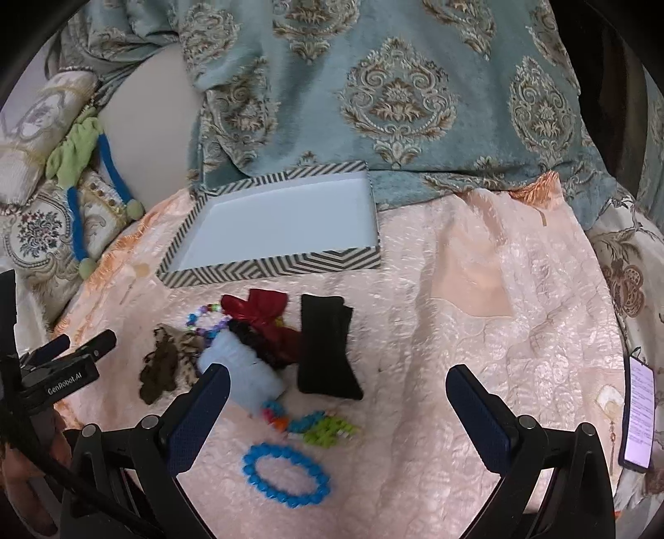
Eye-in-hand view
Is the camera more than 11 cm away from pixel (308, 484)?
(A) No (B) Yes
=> (B)
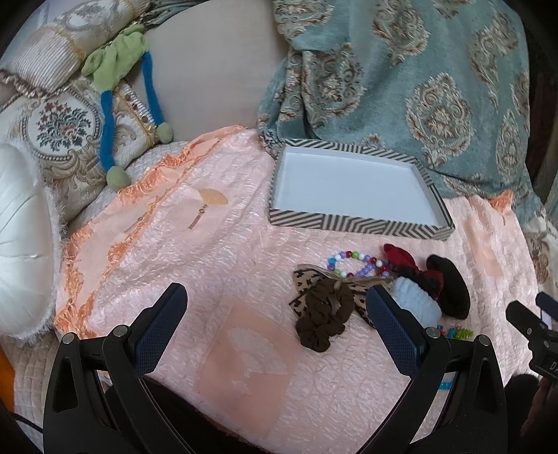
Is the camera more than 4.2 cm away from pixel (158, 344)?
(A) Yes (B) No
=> (A)
